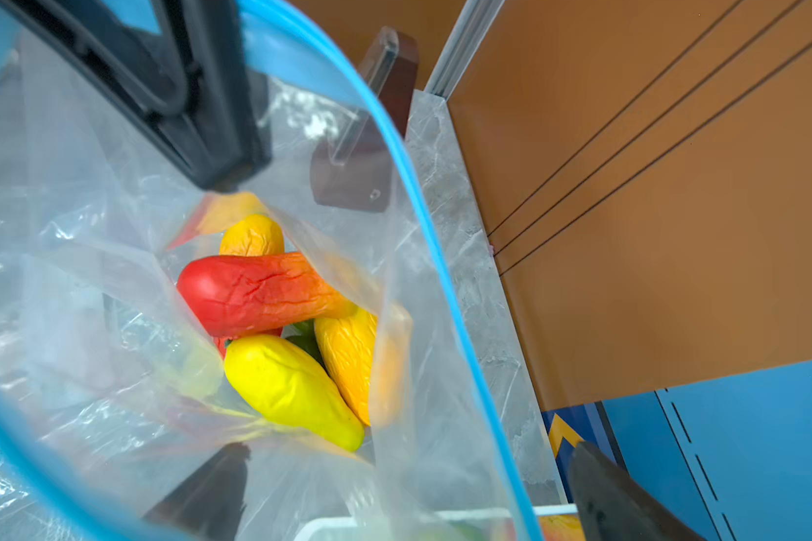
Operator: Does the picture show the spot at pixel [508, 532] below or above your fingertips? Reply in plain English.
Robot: In the picture, the spot at pixel [508, 532] is below the fingertips.
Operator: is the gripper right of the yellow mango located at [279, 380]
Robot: yes
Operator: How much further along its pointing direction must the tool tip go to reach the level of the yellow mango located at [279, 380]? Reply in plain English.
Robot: Along the tool axis, the yellow mango located at [279, 380] sits beyond the tool tip by 11.2 cm.
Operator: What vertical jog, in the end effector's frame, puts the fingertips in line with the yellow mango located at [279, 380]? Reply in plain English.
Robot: The up/down offset of the yellow mango located at [279, 380] from the tool axis, in the gripper's frame, is 7.8 cm down.
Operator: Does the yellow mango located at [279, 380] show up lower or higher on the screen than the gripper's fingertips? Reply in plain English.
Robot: The yellow mango located at [279, 380] is higher in the camera image.
